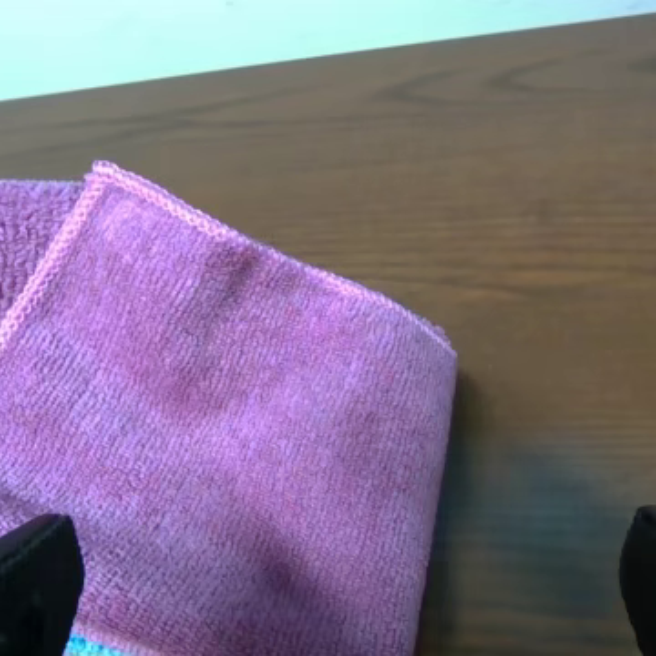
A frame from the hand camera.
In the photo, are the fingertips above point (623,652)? yes
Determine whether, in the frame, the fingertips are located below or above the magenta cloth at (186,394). below
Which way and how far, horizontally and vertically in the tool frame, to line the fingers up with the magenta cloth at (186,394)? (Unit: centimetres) left: 4.4 / down: 2.1
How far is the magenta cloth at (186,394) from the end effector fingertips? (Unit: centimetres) 9.1
